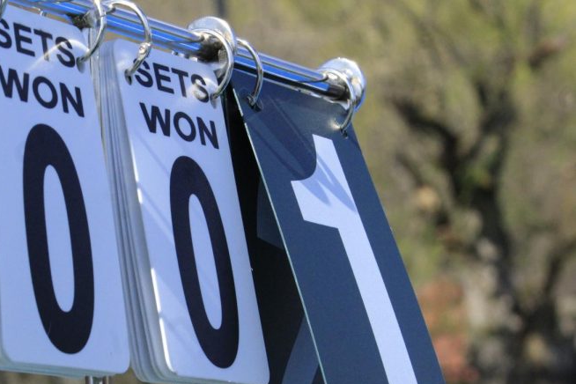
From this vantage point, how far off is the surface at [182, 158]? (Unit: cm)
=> 80.4 cm.
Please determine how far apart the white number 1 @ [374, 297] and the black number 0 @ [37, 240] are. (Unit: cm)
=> 19.5 cm.
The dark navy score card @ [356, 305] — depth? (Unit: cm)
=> 83.7 cm.
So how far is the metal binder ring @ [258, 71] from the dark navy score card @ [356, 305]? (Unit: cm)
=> 11.4 cm.
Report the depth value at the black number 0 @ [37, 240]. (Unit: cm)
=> 72.2 cm.
